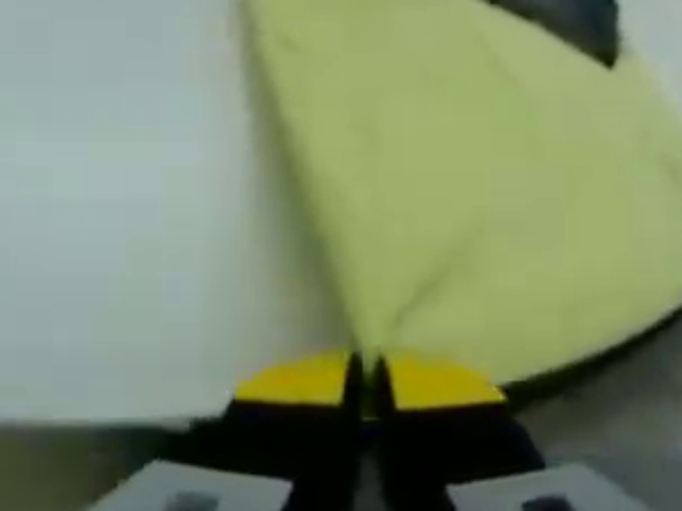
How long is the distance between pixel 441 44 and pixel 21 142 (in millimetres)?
198

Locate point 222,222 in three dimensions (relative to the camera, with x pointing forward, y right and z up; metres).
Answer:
(0.163, -0.041, 0.010)

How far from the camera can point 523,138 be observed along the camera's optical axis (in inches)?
8.89

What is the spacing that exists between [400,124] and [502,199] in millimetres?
56

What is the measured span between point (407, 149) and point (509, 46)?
0.421ft

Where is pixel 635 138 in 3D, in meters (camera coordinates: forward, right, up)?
(0.286, 0.205, 0.073)

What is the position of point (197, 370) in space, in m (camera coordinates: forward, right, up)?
(0.147, -0.045, -0.038)

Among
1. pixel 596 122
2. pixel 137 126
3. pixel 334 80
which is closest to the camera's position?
pixel 137 126

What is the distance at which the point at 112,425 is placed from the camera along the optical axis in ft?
0.427

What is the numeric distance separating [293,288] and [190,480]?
10.2 cm

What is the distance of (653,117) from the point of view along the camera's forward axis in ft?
1.036

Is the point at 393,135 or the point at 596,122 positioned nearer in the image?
the point at 393,135

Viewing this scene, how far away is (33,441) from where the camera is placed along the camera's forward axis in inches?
4.60

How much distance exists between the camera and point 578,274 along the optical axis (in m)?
0.207

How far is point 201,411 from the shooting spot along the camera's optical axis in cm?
14.4

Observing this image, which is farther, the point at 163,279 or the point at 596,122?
the point at 596,122

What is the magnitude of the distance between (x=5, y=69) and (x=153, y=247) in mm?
87

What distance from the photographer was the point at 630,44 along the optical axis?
0.391 meters

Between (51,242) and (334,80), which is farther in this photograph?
(334,80)

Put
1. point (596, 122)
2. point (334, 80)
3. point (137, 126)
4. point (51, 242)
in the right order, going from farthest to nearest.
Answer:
point (596, 122) → point (334, 80) → point (137, 126) → point (51, 242)

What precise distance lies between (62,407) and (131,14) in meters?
0.148

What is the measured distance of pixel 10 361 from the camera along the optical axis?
0.119 metres

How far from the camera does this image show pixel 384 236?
16.9cm
